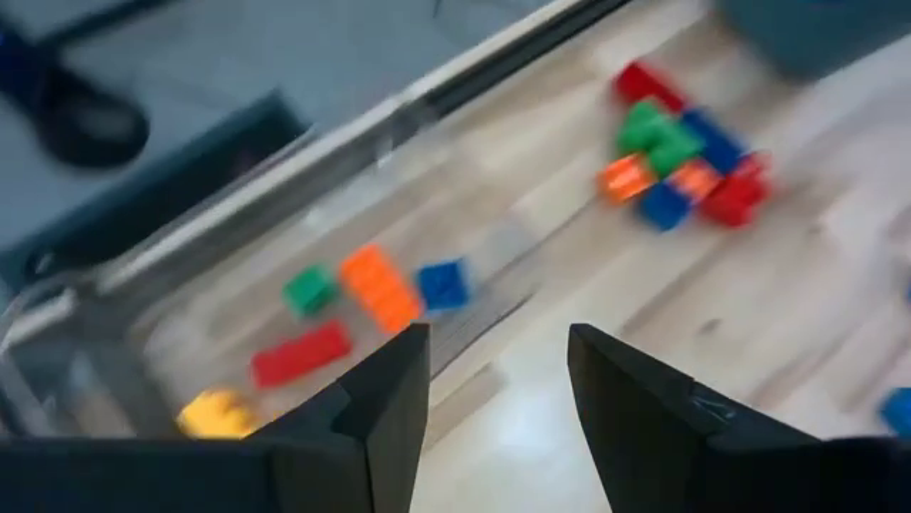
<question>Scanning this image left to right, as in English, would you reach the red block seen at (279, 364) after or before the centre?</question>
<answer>before</answer>
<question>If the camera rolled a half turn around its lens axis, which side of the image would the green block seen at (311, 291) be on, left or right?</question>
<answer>right</answer>
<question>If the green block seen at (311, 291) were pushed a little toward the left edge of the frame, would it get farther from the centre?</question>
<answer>yes</answer>
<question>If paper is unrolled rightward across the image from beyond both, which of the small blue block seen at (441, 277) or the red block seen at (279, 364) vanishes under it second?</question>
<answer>the small blue block</answer>
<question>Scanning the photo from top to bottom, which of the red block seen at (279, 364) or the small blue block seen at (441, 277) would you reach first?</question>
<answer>the small blue block</answer>
